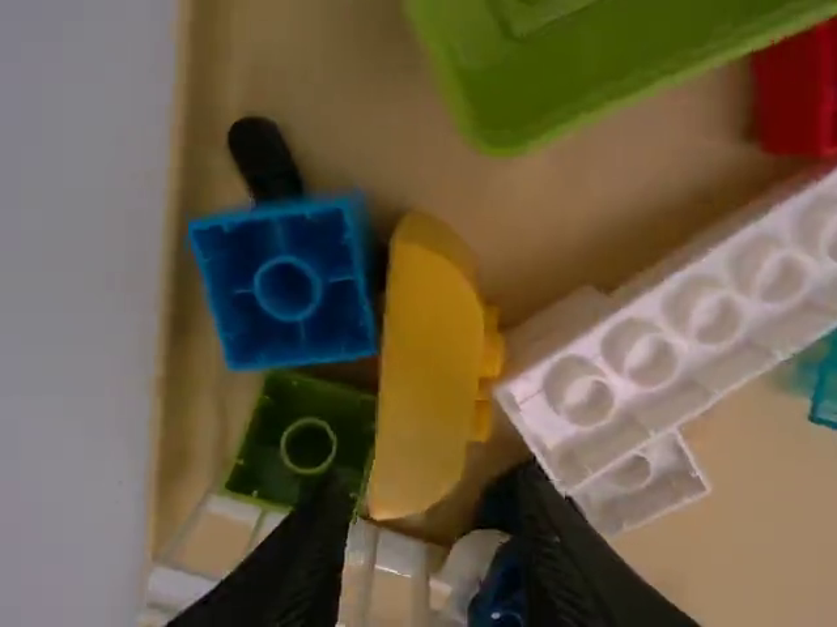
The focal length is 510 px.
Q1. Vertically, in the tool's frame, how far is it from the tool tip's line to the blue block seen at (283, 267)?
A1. up by 35 millimetres

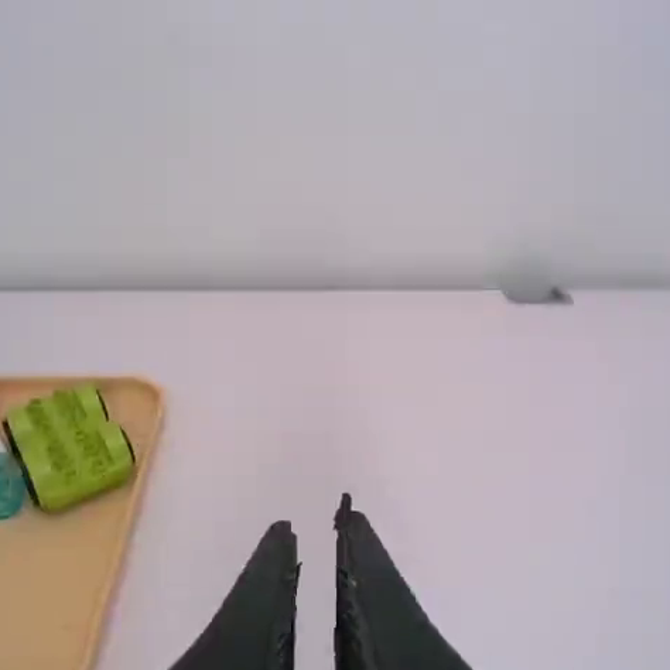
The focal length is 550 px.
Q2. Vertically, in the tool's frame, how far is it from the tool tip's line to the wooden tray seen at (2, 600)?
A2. down by 168 millimetres

